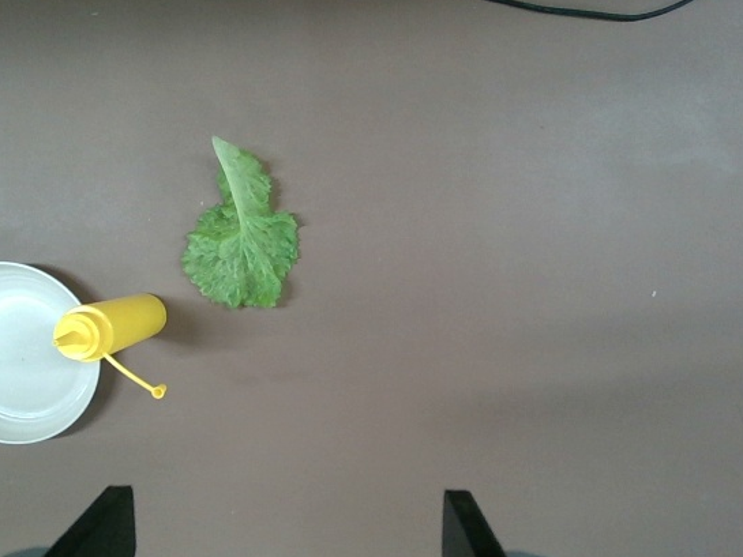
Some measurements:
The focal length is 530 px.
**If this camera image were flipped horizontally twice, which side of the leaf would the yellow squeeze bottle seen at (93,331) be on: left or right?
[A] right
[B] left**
[B] left

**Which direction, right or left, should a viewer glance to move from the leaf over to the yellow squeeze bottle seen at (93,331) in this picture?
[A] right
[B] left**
[B] left

